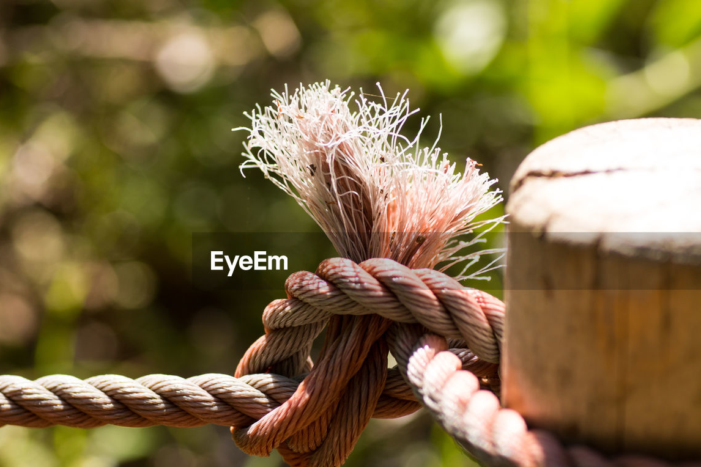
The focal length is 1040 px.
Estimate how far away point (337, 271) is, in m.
0.28
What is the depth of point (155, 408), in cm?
30.3
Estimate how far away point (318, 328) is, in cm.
29.9
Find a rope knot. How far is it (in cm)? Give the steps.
Pixel: (356, 352)
Edges: (233, 432), (461, 286)
Apparent size = √((461 − 233)² + (432 − 286)²) = 271 px
True size ≈ 7.5 cm
Distance = focal length × true size ÷ apparent size = 1040 × 7.5 ÷ 271 = 28.8 cm
